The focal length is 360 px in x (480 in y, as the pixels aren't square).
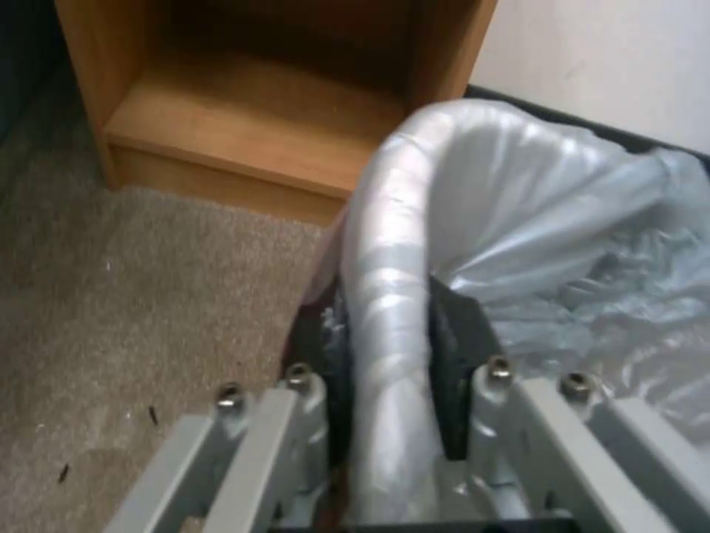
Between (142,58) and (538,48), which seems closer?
(142,58)

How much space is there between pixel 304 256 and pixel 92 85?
270mm

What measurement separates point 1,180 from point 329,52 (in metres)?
0.459

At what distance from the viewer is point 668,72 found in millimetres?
720

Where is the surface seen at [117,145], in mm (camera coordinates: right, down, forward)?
(-282, -111, 423)

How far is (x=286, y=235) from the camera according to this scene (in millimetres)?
490

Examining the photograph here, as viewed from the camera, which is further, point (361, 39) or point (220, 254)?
point (361, 39)

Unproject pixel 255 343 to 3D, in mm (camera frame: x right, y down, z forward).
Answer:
(-115, 63, 417)

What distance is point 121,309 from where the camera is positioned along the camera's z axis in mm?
391

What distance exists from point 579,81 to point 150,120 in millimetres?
785

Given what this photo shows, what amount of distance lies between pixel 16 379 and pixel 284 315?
25.8cm

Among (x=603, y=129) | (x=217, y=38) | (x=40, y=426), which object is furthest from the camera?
(x=603, y=129)

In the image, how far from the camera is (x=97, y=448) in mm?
329

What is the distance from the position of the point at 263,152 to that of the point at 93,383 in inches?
10.41

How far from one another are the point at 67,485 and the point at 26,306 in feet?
0.503

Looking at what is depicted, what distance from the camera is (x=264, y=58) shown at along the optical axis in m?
0.555

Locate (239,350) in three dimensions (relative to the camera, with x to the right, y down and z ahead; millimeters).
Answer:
(-131, 68, 408)

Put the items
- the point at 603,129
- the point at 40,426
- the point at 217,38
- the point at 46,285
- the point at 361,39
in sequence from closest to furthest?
1. the point at 40,426
2. the point at 46,285
3. the point at 217,38
4. the point at 361,39
5. the point at 603,129

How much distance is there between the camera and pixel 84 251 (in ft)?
1.341

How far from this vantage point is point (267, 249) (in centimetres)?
47.4

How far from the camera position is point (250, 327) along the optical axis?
42.3 cm

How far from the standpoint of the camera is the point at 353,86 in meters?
0.575

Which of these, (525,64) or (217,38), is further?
(525,64)
